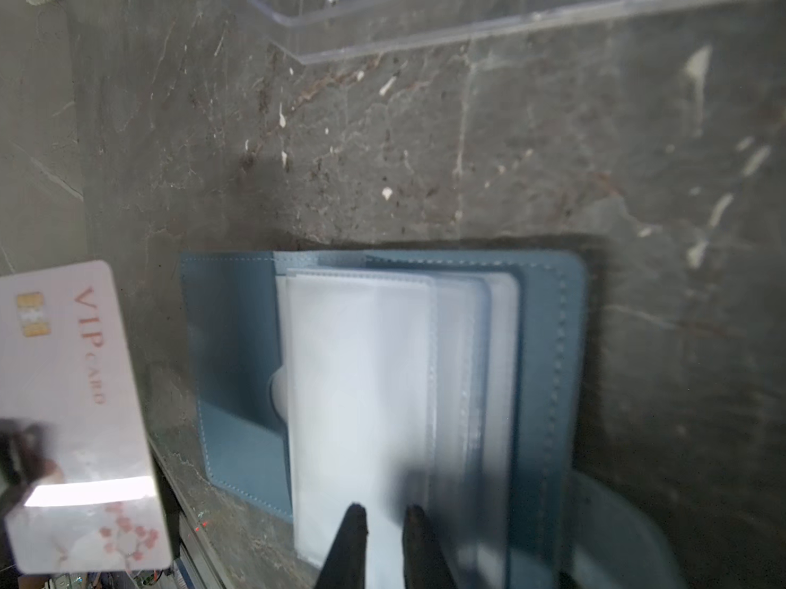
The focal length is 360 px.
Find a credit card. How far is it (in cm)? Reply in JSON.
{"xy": [38, 323], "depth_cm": 10.1}
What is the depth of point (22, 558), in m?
0.11
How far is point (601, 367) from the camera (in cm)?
6.8
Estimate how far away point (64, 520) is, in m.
0.11
